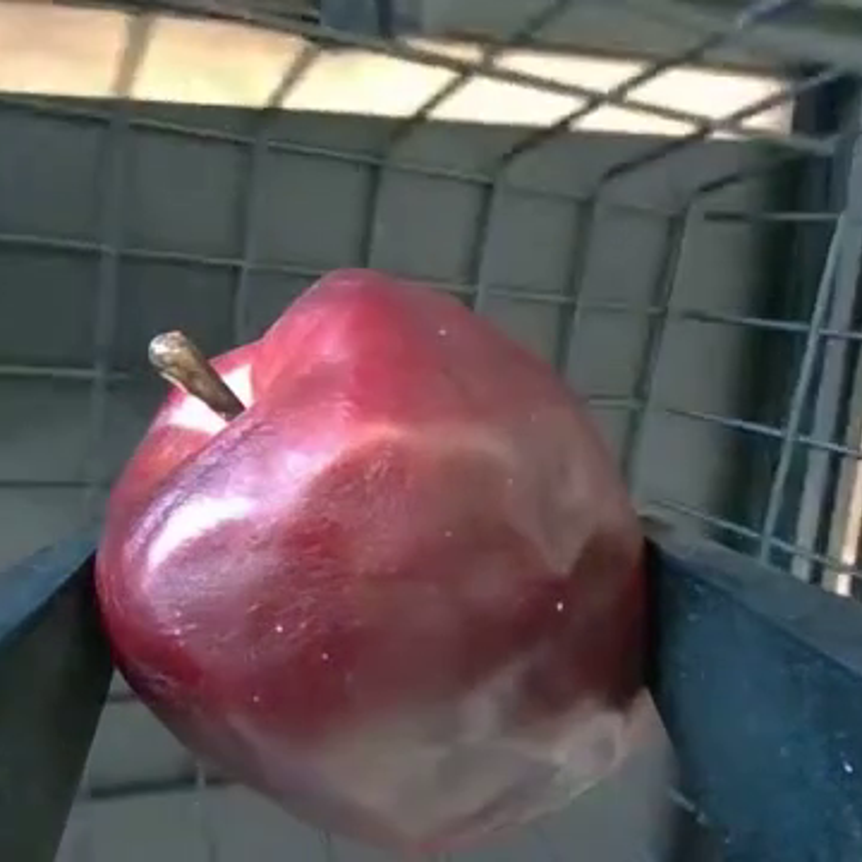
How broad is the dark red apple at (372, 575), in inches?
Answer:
The dark red apple at (372, 575): about 2.5 in.
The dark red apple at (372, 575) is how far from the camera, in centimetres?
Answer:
Approximately 7.3 cm.
